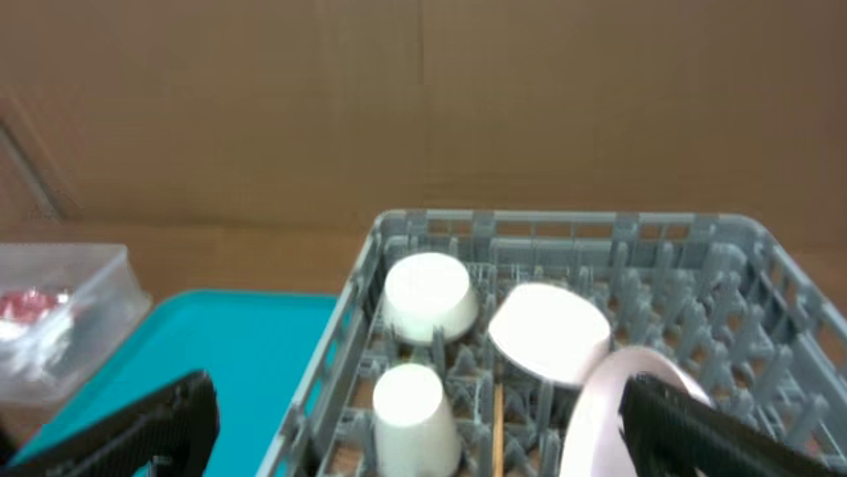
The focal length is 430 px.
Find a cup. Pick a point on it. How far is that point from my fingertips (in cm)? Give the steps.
Where the fingertips would meet: pixel (418, 394), depth ≈ 9.5 cm
Cup: pixel (418, 443), depth ≈ 33.7 cm
Ahead = object depth − fingertip depth = 33.7 − 9.5 = 24.2 cm
Right of the fingertips ≈ 0.0 cm
Down from the fingertips ≈ 12.8 cm
Straight-line distance = √(ahead² + right² + down²) = √(24.2² + 0.0² + 12.8²) = 27.4 cm
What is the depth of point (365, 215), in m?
0.768
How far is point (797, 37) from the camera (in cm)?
50.3
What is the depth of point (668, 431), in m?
0.078
